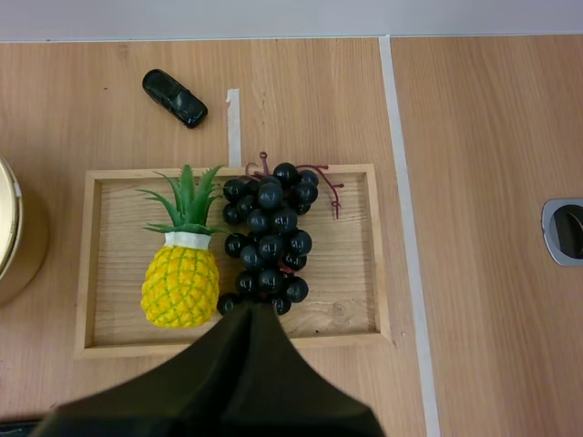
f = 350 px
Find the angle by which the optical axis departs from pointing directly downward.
About 11°
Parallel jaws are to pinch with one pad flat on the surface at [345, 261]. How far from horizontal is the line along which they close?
About 90°
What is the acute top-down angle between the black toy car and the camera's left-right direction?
About 38°
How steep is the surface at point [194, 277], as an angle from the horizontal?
About 30°
